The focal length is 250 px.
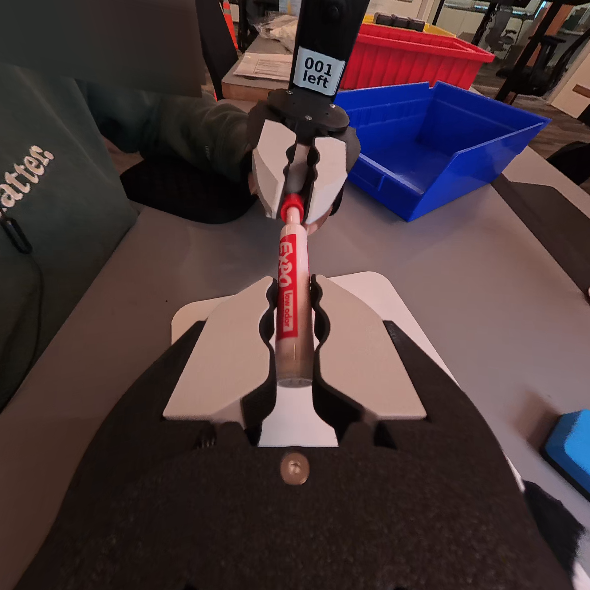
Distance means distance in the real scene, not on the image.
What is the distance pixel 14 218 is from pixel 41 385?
122 millimetres

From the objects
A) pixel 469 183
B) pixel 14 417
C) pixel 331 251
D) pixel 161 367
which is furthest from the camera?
pixel 469 183

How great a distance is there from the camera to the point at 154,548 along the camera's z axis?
0.131 feet

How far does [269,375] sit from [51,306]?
0.787ft

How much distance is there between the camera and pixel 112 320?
0.223 meters

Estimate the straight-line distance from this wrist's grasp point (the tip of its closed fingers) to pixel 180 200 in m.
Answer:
0.248

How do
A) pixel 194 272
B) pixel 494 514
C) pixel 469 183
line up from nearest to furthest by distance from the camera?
1. pixel 494 514
2. pixel 194 272
3. pixel 469 183

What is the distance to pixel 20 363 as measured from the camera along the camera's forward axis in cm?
18.8

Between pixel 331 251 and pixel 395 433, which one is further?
pixel 331 251

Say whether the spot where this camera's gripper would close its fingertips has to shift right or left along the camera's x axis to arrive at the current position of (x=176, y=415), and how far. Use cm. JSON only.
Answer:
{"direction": "left", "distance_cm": 3.0}

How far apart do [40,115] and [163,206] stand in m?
0.130

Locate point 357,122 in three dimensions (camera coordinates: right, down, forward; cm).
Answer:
(10.8, -29.7, 42.6)

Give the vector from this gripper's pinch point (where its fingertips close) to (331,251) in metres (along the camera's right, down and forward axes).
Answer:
(0.045, -0.045, 0.162)

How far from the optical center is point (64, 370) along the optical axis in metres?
0.193

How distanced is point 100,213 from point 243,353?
0.864ft

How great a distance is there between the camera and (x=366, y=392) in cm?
6.8

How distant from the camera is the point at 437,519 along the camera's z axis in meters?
0.043

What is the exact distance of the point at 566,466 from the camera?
0.581 ft

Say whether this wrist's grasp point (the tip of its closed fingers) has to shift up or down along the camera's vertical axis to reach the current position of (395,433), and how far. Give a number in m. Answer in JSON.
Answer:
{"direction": "down", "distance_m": 0.041}

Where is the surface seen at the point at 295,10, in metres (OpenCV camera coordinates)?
(0.002, -1.283, 1.116)

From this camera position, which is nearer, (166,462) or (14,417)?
(166,462)

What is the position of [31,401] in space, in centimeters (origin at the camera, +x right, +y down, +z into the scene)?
(-19.0, 7.7, 17.9)

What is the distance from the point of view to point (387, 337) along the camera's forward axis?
87mm

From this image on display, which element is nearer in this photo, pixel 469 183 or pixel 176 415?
pixel 176 415

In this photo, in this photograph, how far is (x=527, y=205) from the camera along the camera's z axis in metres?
0.425

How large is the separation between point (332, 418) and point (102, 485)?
5.5cm
